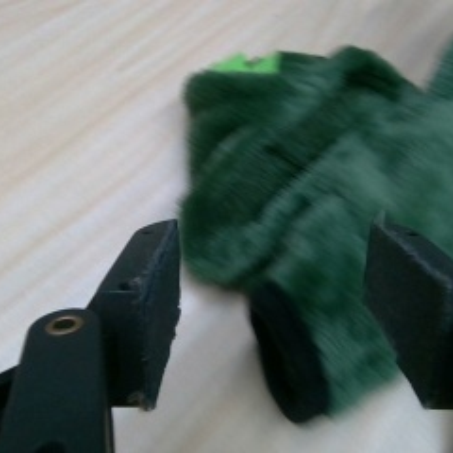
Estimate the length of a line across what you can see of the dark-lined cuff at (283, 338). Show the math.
Actual span ≈ 4.9 cm
Edge pixels: (267, 283), (308, 420)
Span in the image = √((308 − 267)² + (420 − 283)²) = 143 px
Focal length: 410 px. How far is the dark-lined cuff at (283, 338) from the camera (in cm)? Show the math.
Distance = focal length × actual span ÷ span in the image = 410 × 4.9 ÷ 143 = 14.0 cm
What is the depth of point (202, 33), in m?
0.244
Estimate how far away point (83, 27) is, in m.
0.240
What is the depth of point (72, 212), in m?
0.185
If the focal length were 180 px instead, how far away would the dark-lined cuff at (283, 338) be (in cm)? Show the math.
Distance = focal length × actual span ÷ span in the image = 180 × 4.9 ÷ 143 = 6.2 cm
